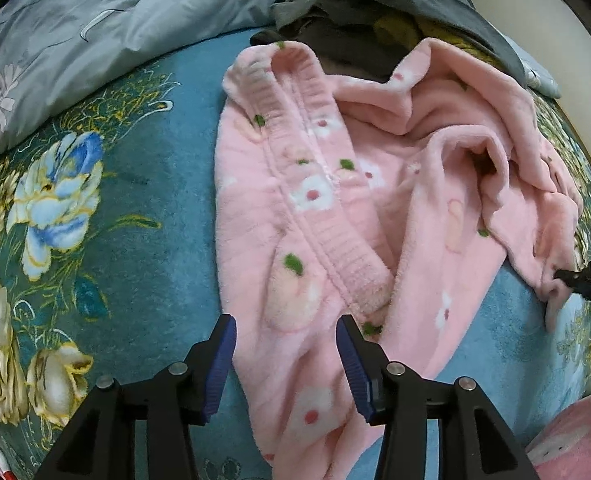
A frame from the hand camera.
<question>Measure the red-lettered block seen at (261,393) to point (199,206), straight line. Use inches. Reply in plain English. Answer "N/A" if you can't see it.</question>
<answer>N/A</answer>
<question>Where in the image do you see the blue bedspread, and how far from the camera (in inches)? Answer "N/A" if you can't see it.</question>
<answer>(120,186), 8.1 inches</answer>
<question>Is point (223,332) or point (299,87) the nearer one? Reply in plain English.</question>
<answer>Point (223,332), it seems.</answer>
<question>which one is more distant point (188,186) or point (237,406)
Reply in plain English.</question>
<answer>Point (188,186), by depth.</answer>
